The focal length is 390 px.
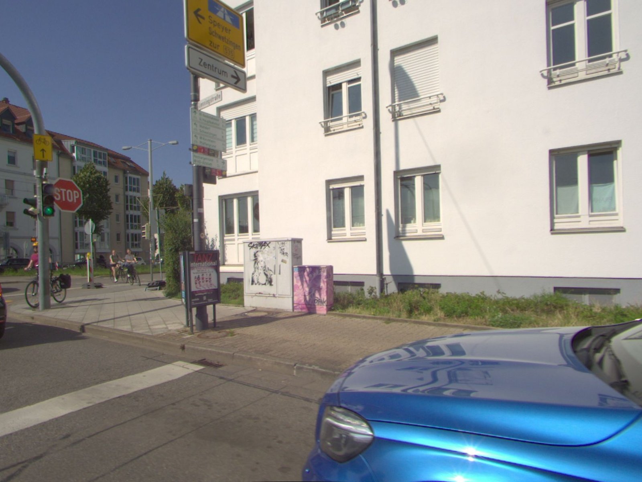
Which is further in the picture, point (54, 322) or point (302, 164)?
point (302, 164)

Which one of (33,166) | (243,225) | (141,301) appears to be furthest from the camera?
(33,166)

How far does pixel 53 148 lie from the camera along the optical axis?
9875 millimetres

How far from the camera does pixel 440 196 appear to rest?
9.20 m

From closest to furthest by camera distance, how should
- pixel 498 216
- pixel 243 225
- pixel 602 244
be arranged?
pixel 602 244, pixel 498 216, pixel 243 225

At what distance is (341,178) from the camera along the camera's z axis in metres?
10.4

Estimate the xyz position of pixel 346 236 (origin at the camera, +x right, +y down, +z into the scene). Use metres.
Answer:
(0.64, -0.12, 10.53)

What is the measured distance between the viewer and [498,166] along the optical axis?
851 centimetres

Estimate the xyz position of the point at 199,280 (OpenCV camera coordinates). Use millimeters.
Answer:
(-2094, 647, 6650)

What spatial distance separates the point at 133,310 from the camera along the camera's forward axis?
351 inches

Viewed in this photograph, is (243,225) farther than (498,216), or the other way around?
(243,225)

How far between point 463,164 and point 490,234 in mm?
1569

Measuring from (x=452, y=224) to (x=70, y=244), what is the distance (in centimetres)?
5331

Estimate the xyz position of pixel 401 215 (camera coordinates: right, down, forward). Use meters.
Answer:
(1.94, -0.60, 9.77)

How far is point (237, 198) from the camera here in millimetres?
12666

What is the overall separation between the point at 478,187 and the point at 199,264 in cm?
601

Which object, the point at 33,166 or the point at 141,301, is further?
the point at 33,166

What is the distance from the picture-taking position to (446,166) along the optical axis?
29.7ft

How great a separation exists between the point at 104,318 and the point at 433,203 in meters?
7.71

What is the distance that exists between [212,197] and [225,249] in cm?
175

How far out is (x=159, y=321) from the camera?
24.8ft

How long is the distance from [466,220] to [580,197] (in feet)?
6.77

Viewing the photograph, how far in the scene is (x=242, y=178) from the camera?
12.3 meters
